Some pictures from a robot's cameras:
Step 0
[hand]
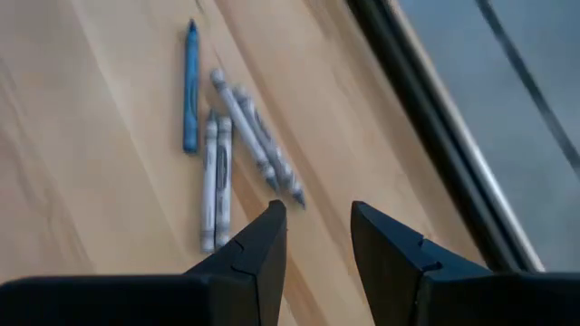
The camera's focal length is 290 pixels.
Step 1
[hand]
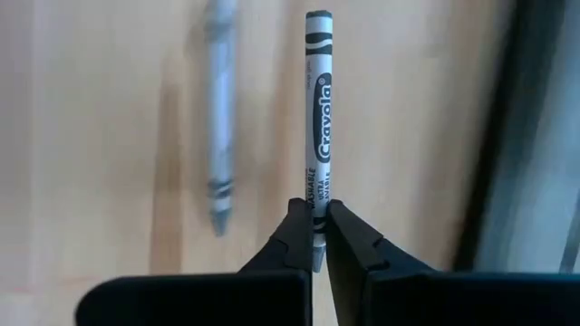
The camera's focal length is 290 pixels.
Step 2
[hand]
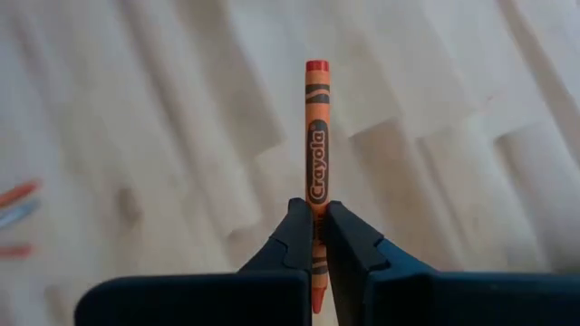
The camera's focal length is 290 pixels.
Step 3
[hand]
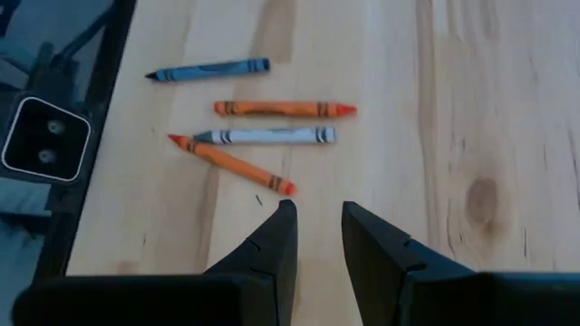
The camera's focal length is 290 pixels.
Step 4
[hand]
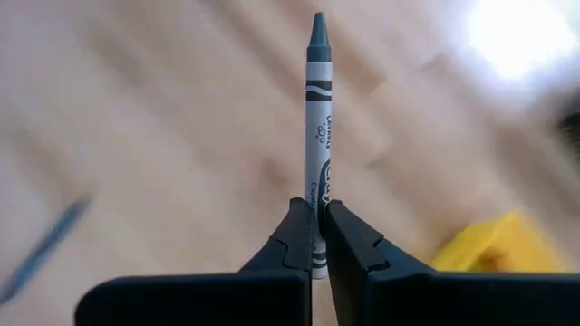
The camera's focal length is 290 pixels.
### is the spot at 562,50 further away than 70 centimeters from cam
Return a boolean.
false

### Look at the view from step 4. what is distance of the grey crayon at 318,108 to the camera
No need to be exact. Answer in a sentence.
It's roughly 10 centimeters from the lens.

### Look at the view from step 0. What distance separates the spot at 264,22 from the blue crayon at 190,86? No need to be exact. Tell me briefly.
7 centimeters or so.

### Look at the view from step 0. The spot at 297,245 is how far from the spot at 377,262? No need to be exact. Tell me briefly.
approx 12 centimeters

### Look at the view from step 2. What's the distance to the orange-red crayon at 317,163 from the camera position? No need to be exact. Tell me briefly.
10 centimeters.

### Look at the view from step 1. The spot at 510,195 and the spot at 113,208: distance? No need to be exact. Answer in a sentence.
That's roughly 17 centimeters.

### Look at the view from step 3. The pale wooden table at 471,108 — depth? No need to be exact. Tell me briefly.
Depth: 18 centimeters.

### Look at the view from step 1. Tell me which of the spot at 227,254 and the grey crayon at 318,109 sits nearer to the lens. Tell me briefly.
The grey crayon at 318,109, by the look of it.

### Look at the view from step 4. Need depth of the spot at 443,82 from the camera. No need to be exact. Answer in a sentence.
That's 31 centimeters.

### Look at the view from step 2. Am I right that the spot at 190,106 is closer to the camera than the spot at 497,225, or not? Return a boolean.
false

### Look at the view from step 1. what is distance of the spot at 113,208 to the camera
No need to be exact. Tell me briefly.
Roughly 12 centimeters.

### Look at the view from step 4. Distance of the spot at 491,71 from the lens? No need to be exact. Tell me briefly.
Depth: 32 centimeters.

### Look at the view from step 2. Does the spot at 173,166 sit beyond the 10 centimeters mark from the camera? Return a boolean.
true

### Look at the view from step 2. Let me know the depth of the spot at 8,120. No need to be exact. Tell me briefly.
27 centimeters or so.

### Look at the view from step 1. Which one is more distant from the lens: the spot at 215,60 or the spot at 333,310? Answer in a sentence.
I'd go with the spot at 333,310.

